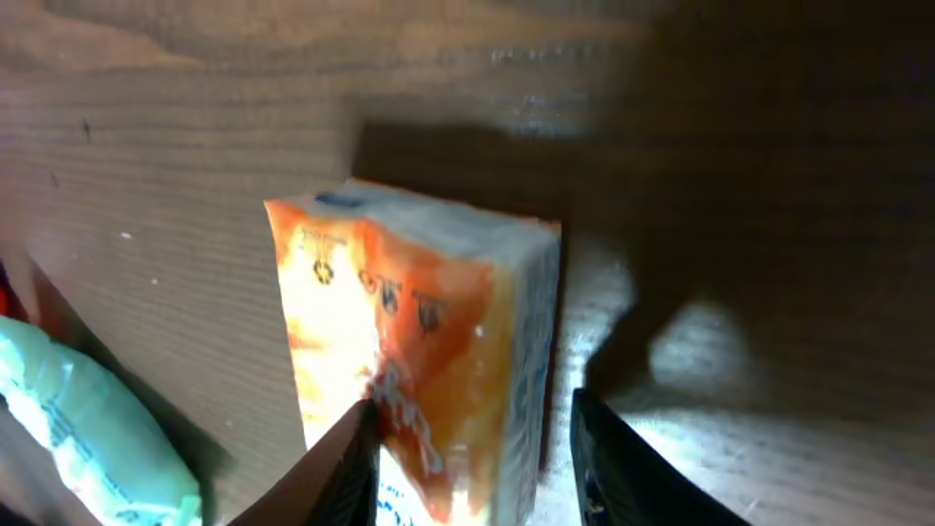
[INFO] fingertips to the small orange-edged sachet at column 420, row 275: 0.040 m
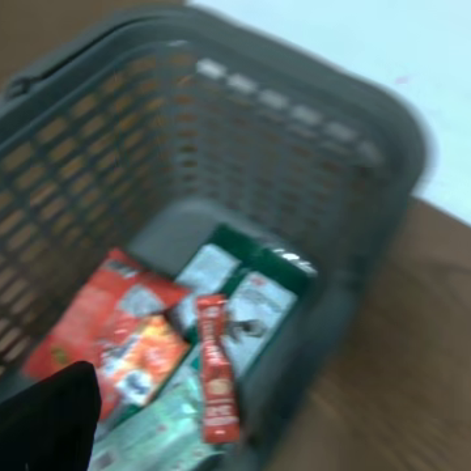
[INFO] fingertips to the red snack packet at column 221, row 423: 0.342 m
